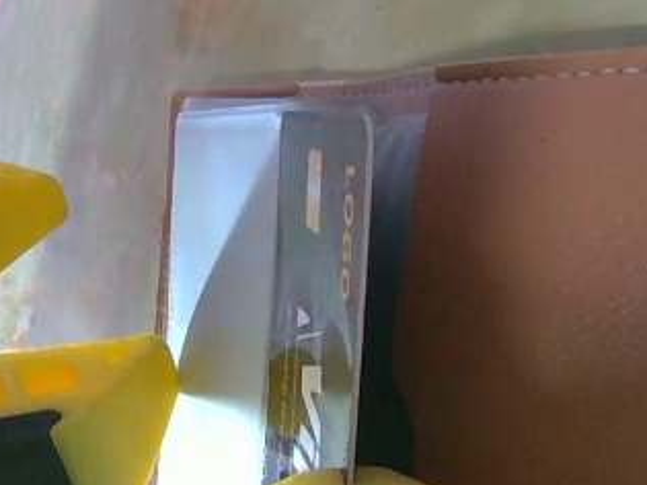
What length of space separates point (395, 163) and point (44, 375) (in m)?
0.079

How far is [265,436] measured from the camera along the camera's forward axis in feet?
0.448

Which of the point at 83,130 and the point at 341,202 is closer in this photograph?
the point at 341,202

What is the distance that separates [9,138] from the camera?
47.1 cm

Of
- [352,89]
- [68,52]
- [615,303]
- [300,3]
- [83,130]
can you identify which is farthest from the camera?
[68,52]

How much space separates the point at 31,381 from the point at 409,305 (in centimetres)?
7.5

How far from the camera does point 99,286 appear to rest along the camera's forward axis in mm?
269

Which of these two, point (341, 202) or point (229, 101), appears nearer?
point (341, 202)

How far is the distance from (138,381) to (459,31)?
91 millimetres

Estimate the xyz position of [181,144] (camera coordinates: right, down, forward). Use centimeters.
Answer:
(-3.1, -2.2, 17.5)

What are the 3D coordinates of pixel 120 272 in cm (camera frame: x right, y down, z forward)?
(-6.3, 0.9, 24.9)

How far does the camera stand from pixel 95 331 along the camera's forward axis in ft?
0.881

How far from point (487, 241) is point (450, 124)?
18 millimetres

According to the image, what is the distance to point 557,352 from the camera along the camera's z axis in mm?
91

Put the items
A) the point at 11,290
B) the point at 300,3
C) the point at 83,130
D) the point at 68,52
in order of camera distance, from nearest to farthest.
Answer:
the point at 300,3
the point at 83,130
the point at 68,52
the point at 11,290

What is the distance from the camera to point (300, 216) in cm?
12.7

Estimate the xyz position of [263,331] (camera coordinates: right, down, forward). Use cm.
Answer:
(-1.0, 1.5, 13.9)

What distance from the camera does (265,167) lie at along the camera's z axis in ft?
0.455

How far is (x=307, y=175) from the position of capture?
0.124m

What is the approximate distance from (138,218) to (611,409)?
6.95 inches

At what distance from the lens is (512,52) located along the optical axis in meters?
0.104

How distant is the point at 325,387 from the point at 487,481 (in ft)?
0.090

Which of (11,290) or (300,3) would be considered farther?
(11,290)
